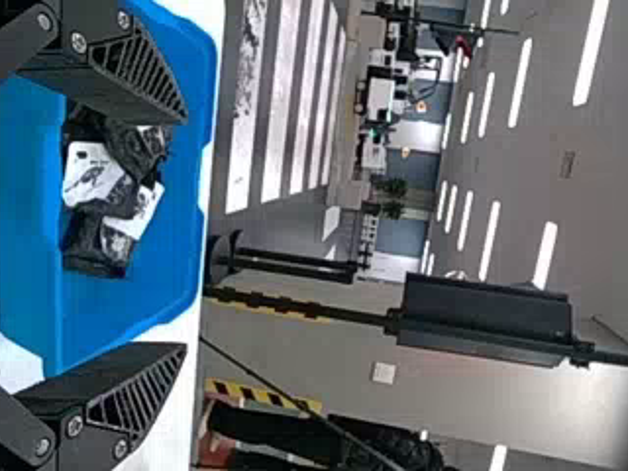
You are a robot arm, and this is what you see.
Let me check the distance from pixel <564, 214> to pixel <619, 377>. Report lengths in m. Reply in plain English. Answer: approx 2.05 metres
Distance from pixel <240, 55> to pixel <391, 397> (m)? Reply in plain English. Answer: Roughly 2.33 metres in a straight line.
Which of pixel <564, 214> or pixel <391, 397> is the shorter distance from the camera? Reply in plain English. Answer: It looks like pixel <391, 397> is nearer.
For this image, determine the depth of pixel <619, 377>. Report lengths in m. Reply in plain English. Answer: 2.35 metres, roughly.
Camera-to-pixel <240, 55> range (m)? Reply in plain English. Answer: I'd estimate 2.64 metres.
depth from camera for pixel <279, 316>
Report lengths in m. Reply in plain English. Answer: About 2.71 metres from the camera.
